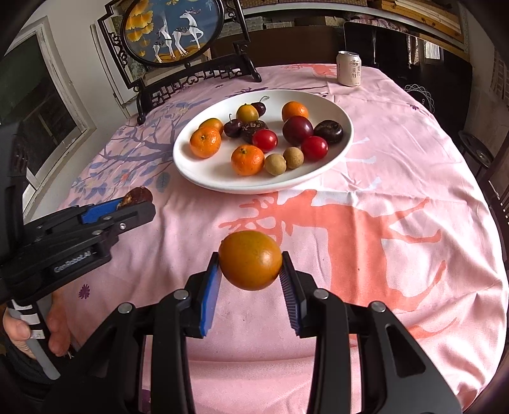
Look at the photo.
### A time-of-flight sensor at the camera times light round trips. Which gives the shorter round trip: the smooth round orange fruit near (250,256) or the red fruit near (297,128)?
The smooth round orange fruit.

### Would the smooth round orange fruit near (250,256) need a longer hook than the red tomato near (264,138) to pull it in to the camera?
No.

### If a horizontal line sweeps down the photo from its top edge, which would it touch first, the red fruit near (297,128) or the smooth round orange fruit near (250,256)?
The red fruit.

